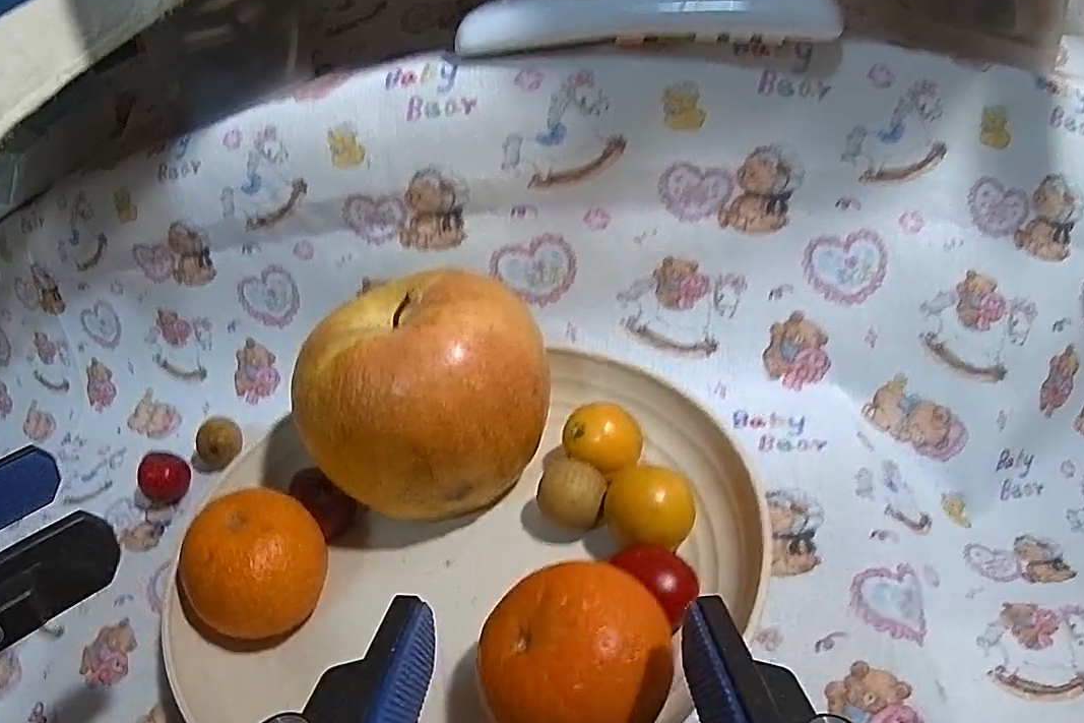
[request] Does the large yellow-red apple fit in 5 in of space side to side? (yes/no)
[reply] Yes.
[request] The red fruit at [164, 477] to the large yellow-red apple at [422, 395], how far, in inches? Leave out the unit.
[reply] 6.2
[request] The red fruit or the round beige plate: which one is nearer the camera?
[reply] round beige plate
